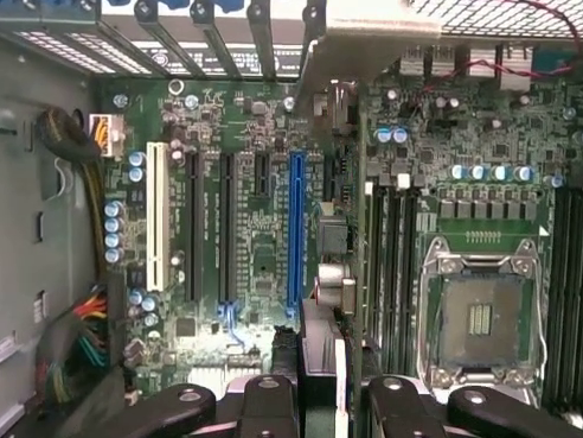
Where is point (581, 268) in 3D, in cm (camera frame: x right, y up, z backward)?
(18.1, -3.1, -28.7)

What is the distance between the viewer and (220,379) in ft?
0.949

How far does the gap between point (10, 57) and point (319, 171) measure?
165 mm

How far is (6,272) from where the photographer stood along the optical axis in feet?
0.659

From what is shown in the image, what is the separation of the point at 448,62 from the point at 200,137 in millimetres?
150

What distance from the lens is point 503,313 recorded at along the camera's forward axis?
0.289 metres

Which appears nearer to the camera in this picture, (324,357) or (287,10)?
(324,357)

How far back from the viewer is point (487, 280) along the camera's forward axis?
28.6 centimetres

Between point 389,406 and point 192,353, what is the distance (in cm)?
21.3

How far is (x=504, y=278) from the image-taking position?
0.938 ft

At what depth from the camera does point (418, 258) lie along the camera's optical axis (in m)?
0.287

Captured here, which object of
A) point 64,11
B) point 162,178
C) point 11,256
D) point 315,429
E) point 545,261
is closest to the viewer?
point 315,429

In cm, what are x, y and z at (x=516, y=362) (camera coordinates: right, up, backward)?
(14.1, -9.0, -29.2)

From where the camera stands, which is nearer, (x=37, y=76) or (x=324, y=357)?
(x=324, y=357)

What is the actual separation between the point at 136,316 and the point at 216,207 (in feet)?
0.267

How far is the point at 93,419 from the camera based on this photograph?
228 mm

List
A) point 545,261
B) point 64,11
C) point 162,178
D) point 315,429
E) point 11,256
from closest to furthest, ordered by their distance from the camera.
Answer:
point 315,429 → point 64,11 → point 11,256 → point 162,178 → point 545,261

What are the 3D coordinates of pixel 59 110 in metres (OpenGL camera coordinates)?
(-0.110, 0.051, -0.221)

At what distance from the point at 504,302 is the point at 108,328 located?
237 mm

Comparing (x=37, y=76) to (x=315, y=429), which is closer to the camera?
(x=315, y=429)

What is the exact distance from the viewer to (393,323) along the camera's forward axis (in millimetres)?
289

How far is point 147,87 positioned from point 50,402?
17.4cm

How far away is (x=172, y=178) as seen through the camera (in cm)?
28.1
